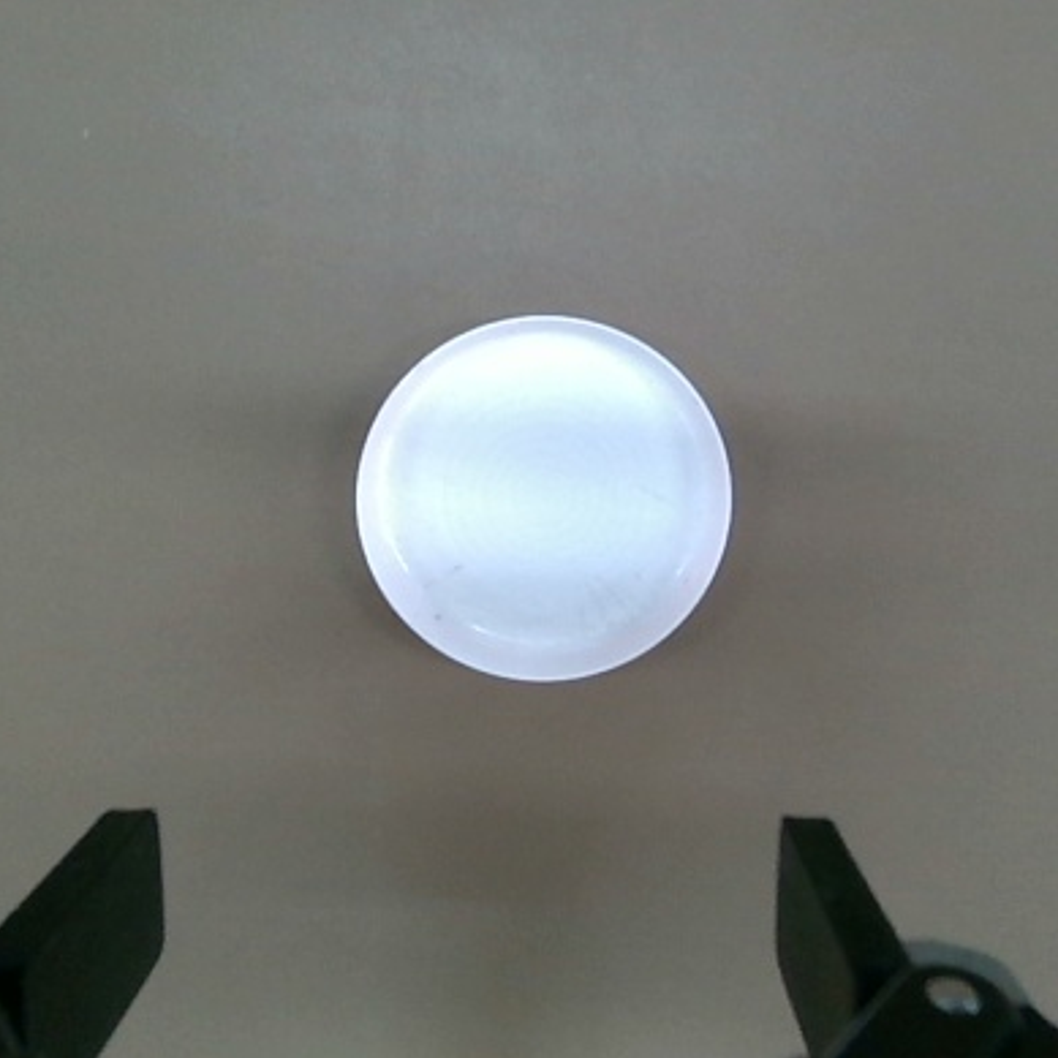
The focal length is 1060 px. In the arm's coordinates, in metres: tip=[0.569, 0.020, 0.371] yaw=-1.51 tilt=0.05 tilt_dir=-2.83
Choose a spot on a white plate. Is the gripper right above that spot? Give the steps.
White plate: at (545, 496)
Where the gripper would land: (510, 458)
Gap right in the picture ≈ 0.018 m
Gap up in the picture ≈ -0.020 m
Picture right, in the arm's axes = (cos(yaw), sin(yaw)) = (cos(-1.51), sin(-1.51)) = (0.061, -0.998)
Picture up, in the arm's axes = (-sin(yaw), cos(yaw)) = (0.998, 0.061)
Move = gap right · picture right + gap up · picture up = 0.018 · (0.061, -0.998) + (-0.020) · (0.998, 0.061) = (-0.019, -0.019) m
Goal = tip + move = (0.569, 0.020) + (-0.019, -0.019) = (0.550, 0.001) m
Distance to move = √((-0.019)² + (-0.019)²) = 0.027 m
Lined up (within 0.02 m)? 0.027 ≥ 0.02, so no
